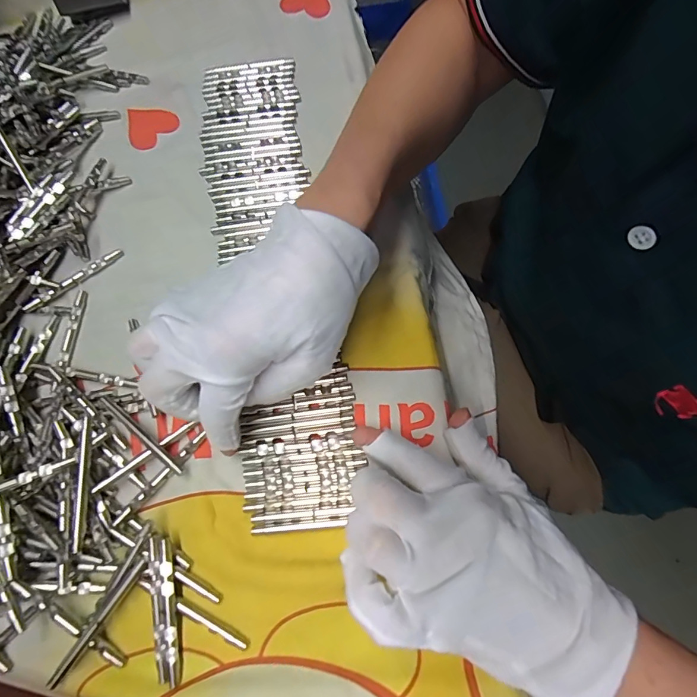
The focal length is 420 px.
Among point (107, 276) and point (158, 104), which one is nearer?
point (107, 276)

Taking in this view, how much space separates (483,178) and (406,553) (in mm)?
589

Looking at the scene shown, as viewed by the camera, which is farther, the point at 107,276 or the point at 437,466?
the point at 107,276

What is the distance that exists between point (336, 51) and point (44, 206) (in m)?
0.237

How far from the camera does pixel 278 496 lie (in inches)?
9.07

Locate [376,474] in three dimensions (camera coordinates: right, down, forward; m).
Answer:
(0.013, 0.057, 0.191)

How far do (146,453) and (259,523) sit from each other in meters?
0.075

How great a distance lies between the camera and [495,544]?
17.7cm

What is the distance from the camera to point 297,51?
32.4 cm

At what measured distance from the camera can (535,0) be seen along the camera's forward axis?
22.0 centimetres

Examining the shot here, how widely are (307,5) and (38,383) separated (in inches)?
13.62

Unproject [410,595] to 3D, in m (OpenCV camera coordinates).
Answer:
(0.026, 0.102, 0.175)

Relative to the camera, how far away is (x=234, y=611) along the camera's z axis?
21.8 cm

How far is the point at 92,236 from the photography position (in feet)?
0.955

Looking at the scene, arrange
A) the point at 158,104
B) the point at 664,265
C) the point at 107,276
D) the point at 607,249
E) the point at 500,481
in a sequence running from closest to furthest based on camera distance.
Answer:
the point at 664,265 < the point at 607,249 < the point at 500,481 < the point at 107,276 < the point at 158,104

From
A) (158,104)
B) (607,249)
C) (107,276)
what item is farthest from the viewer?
(158,104)

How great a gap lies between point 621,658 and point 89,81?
47.9cm

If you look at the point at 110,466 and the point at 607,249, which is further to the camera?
the point at 110,466

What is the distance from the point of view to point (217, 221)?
28.5cm

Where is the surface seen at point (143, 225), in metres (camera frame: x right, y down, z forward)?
(-0.142, -0.085, 0.291)

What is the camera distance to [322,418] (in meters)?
0.242

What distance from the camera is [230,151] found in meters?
0.299

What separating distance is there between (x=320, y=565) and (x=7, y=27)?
1.570 ft
